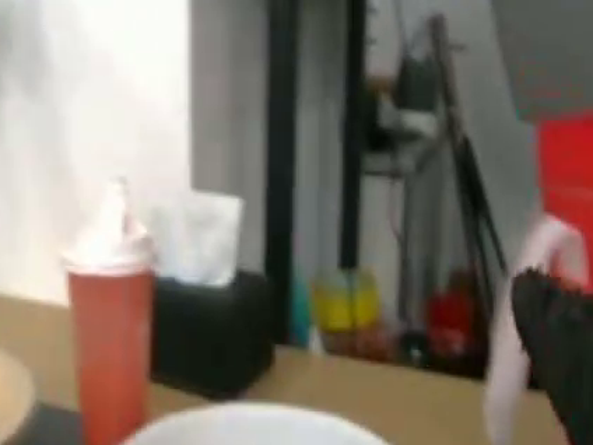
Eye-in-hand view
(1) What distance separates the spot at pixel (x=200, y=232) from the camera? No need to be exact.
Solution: About 35 inches from the camera.
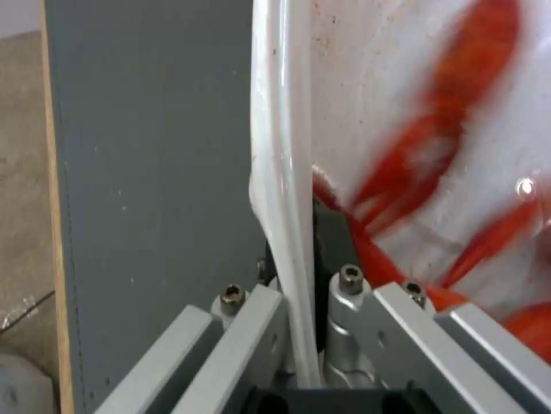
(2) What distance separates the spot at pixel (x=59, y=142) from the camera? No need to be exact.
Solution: About 6 inches from the camera.
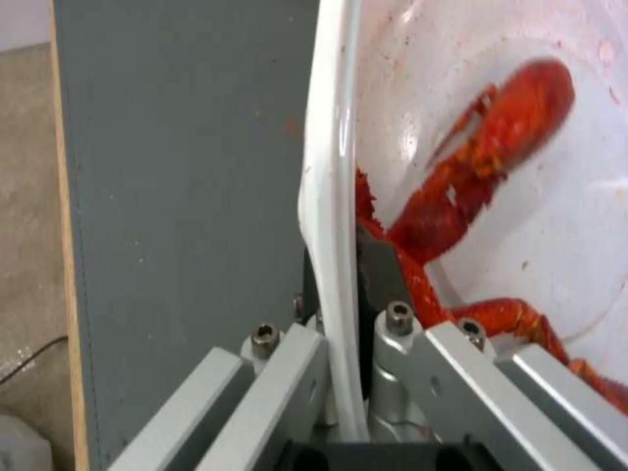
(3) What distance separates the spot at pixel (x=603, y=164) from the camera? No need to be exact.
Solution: About 6 inches from the camera.
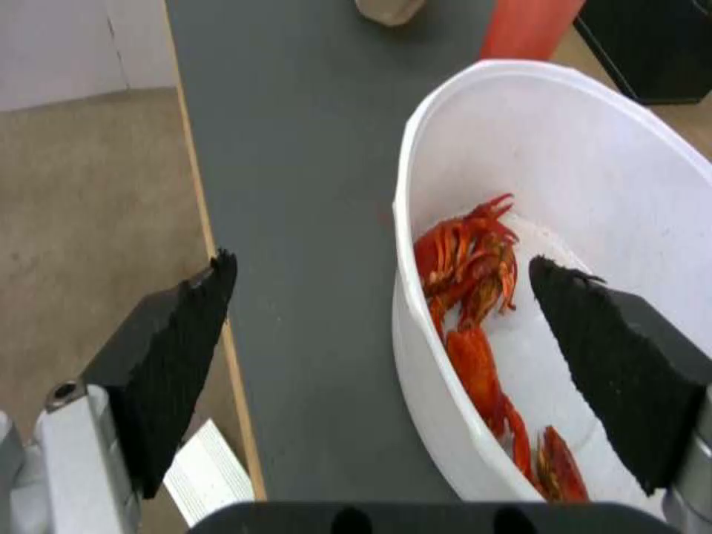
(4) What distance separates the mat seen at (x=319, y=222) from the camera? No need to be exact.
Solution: About 11 inches from the camera.
